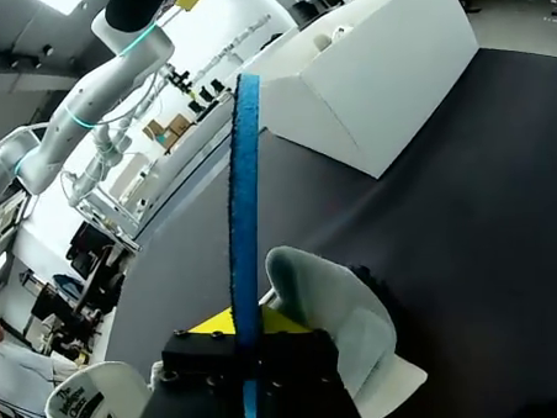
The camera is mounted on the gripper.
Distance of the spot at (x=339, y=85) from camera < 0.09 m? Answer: No
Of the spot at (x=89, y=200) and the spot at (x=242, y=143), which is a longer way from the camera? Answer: The spot at (x=89, y=200)
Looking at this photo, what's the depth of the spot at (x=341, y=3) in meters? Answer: About 3.11 m
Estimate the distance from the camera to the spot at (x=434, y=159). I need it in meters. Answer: About 0.23 m
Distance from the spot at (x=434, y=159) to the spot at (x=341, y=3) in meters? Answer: About 4.45 m
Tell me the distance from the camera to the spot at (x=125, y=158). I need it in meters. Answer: About 3.95 m
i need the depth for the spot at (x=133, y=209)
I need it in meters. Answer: About 3.88 m
